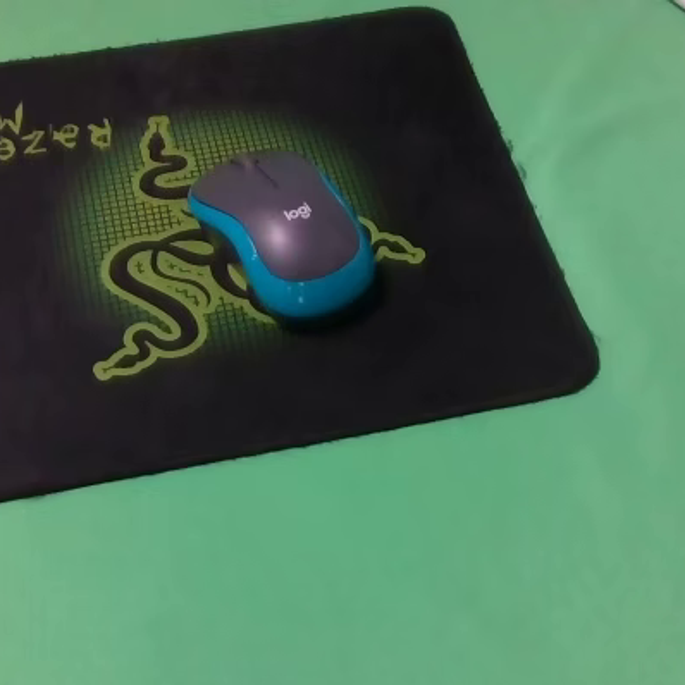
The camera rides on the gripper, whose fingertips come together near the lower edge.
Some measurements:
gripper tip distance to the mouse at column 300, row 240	0.31 metres
